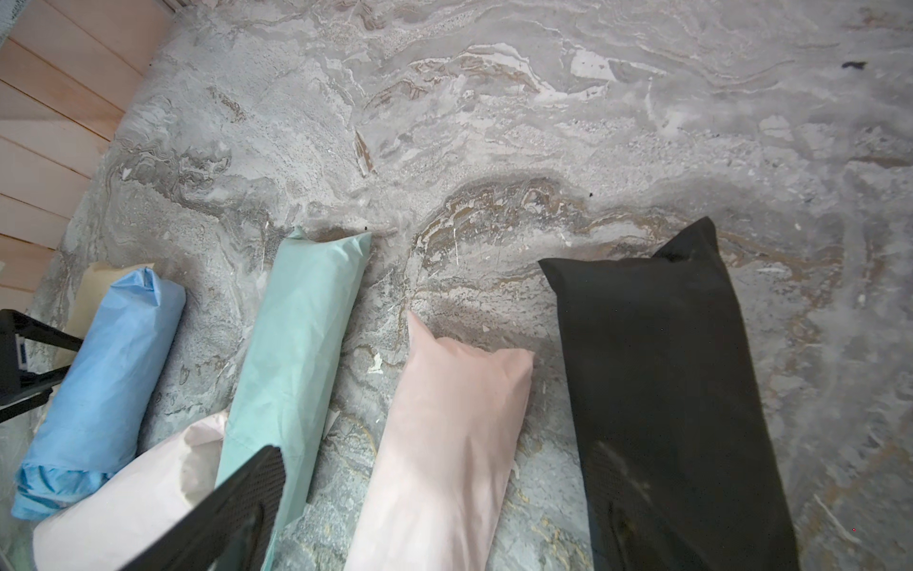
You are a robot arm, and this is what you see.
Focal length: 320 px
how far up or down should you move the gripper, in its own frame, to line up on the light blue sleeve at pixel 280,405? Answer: Move the gripper 6.7 cm down.
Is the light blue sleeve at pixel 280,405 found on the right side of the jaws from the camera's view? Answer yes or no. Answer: no
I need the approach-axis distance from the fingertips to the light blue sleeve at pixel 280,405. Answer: Around 8.4 cm forward.
